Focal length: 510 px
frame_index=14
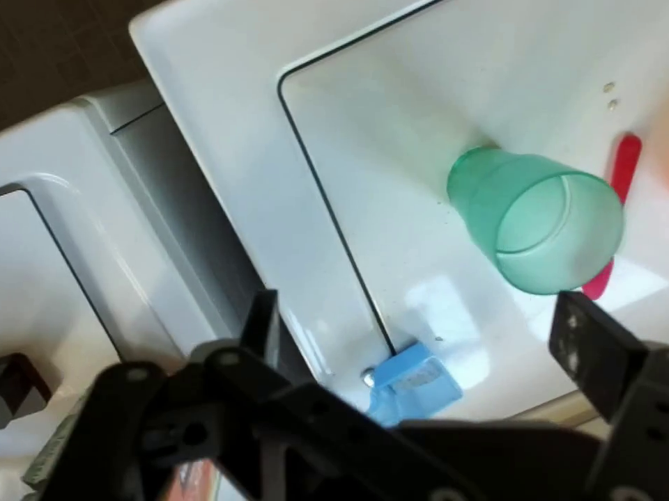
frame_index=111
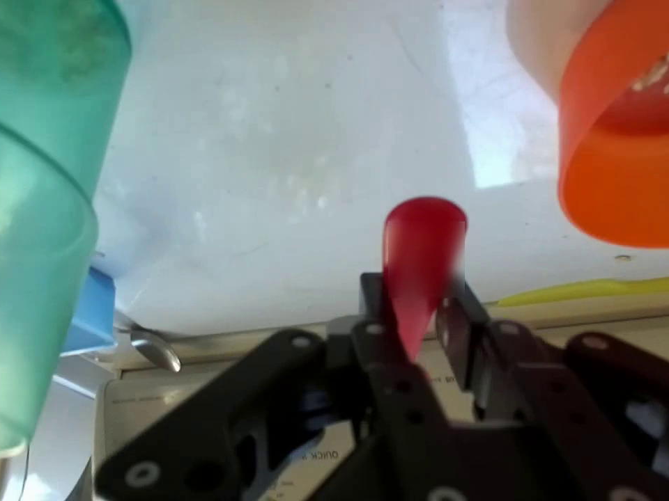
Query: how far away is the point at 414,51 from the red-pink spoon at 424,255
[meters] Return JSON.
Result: {"result_m": 0.084}
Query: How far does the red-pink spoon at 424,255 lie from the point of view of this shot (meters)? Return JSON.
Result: {"result_m": 0.146}
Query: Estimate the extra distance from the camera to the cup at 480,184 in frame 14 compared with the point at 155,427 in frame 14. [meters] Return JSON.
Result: {"result_m": 0.296}
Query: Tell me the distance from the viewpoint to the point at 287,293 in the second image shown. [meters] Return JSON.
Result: {"result_m": 0.355}
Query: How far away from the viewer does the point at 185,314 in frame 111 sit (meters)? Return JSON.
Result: {"result_m": 0.387}
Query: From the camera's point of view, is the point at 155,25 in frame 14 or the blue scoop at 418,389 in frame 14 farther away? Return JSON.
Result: {"result": "blue scoop at 418,389 in frame 14"}
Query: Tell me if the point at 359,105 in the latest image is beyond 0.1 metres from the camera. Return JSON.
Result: {"result": true}
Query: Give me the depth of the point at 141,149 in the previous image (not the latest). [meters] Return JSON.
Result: {"result_m": 0.488}
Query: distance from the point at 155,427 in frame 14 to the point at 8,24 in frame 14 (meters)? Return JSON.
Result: {"result_m": 1.457}
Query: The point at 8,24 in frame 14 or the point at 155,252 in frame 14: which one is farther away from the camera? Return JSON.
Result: {"result": "point at 8,24 in frame 14"}
